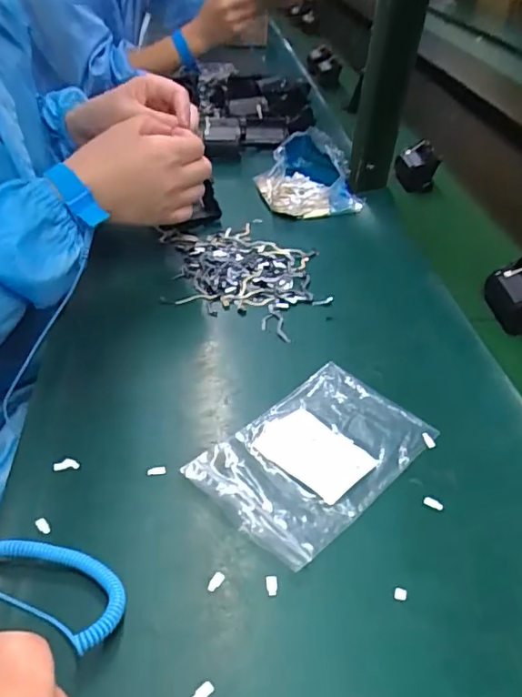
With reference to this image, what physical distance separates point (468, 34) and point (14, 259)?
1892mm

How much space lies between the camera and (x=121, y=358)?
447 millimetres

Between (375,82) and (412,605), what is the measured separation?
1.639 ft

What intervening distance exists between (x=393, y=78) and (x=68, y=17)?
1.952ft

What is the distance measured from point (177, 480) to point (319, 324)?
0.662ft

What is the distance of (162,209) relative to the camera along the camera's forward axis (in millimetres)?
494

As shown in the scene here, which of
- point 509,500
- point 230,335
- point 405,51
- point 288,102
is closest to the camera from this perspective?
point 509,500

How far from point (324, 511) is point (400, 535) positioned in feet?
0.154

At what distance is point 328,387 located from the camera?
424 millimetres

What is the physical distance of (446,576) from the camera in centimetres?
31.6

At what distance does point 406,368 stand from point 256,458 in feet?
0.509

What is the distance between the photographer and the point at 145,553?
318mm

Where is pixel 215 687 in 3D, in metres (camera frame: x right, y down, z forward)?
(-0.021, 0.161, 0.264)

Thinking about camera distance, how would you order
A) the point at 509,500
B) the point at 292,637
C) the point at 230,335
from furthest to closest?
the point at 230,335 → the point at 509,500 → the point at 292,637

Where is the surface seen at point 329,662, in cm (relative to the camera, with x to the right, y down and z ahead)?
(3.4, 15.6, 27.6)

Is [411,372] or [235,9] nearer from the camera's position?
[411,372]

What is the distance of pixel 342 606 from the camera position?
0.972ft

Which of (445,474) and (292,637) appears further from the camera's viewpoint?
(445,474)

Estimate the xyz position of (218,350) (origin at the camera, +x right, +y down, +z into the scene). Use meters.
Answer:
(-0.035, 0.002, 0.458)

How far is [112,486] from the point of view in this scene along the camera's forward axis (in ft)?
1.153

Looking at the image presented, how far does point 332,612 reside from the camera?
0.294 metres

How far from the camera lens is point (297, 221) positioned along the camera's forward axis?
64.4cm

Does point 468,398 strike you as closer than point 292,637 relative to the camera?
No
